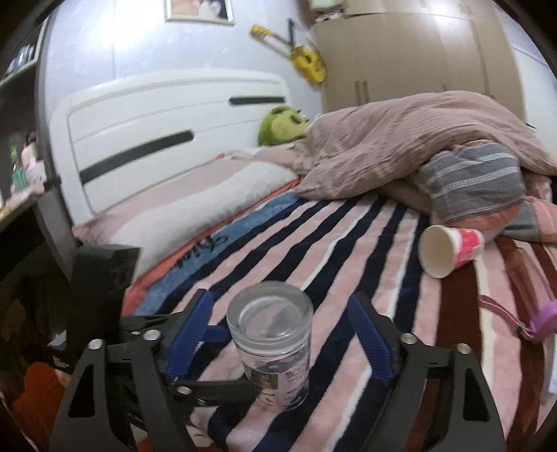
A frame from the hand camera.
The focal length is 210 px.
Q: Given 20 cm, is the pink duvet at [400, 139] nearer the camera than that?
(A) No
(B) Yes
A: (A) No
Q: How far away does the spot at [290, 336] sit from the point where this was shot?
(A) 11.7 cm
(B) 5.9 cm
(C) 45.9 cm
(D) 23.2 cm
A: (A) 11.7 cm
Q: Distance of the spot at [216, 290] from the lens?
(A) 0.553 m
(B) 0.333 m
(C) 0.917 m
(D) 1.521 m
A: (B) 0.333 m
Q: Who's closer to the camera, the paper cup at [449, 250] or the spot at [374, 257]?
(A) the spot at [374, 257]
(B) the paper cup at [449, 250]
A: (B) the paper cup at [449, 250]
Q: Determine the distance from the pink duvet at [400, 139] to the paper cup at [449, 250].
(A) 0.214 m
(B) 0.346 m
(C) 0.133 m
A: (B) 0.346 m
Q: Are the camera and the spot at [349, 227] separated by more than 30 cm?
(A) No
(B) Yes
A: (B) Yes
